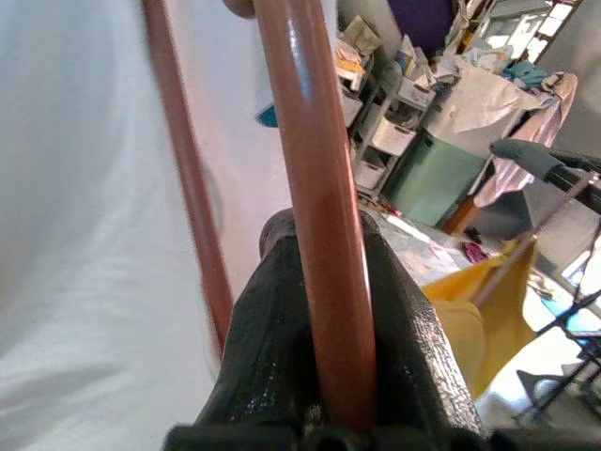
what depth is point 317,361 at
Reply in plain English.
The camera is separated from point 317,361 by 6.4 cm.

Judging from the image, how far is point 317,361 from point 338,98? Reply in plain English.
Straight-line distance, point 317,361 to point 338,98: 4.4 cm.

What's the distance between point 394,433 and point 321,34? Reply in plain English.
The segment joining point 394,433 and point 321,34 has a length of 6.8 cm.

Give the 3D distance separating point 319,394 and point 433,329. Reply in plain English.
Going straight from point 319,394 to point 433,329 covers 2.2 cm.

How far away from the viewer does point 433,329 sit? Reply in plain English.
The depth of point 433,329 is 6.6 cm.

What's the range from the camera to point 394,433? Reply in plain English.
Relative to the camera, point 394,433 sits at a depth of 6.5 cm.

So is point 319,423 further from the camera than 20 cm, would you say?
Nope

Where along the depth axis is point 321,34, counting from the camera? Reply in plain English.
In camera coordinates, point 321,34 has a depth of 6.3 cm.

